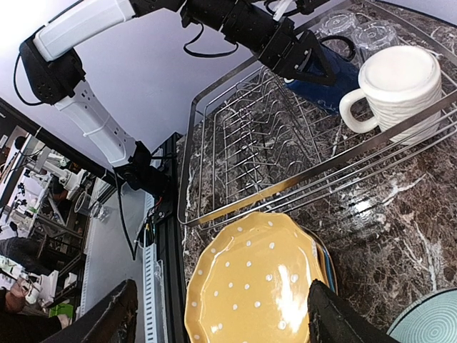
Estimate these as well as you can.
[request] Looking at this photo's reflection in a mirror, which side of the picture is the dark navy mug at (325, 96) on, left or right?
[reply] Left.
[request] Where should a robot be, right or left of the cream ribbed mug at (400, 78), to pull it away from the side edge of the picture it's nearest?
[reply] Left.
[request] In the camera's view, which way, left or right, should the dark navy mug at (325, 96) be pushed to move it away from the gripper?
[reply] Right.
